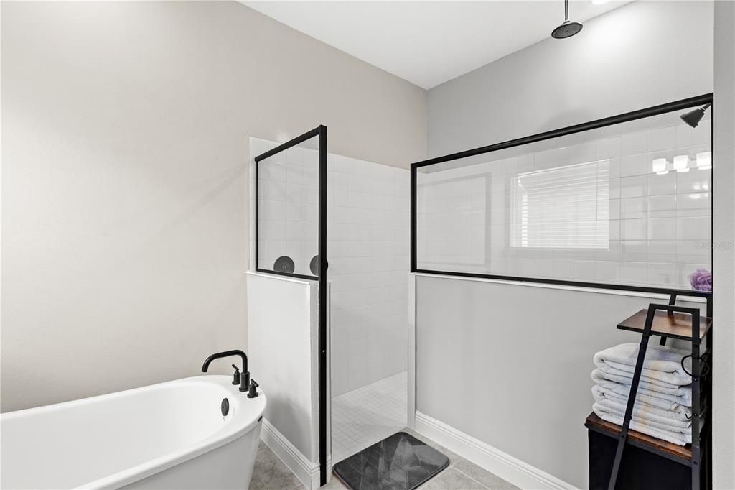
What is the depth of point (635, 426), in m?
1.279
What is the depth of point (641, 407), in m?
1.294
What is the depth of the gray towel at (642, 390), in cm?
128.1
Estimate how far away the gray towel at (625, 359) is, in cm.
131.4
